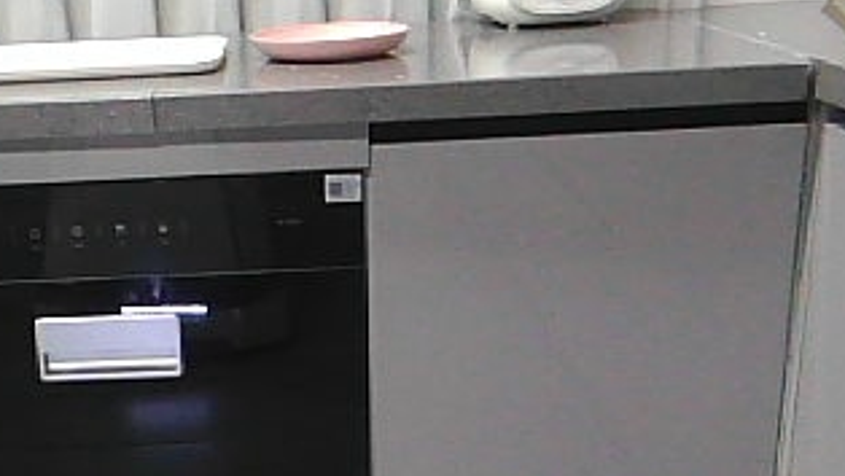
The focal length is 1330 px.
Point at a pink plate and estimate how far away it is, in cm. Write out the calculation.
Location: (318, 44)
Opposite edges: (251, 40), (402, 40)
Apparent size = 402 - 251 = 151 px
Physical size ≈ 19.1 cm
Depth = focal length * physical size / apparent size = 1330 * 19.1 / 151 = 168.2 cm
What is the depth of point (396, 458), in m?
1.56
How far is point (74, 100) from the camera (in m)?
1.41
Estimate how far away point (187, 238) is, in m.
1.47
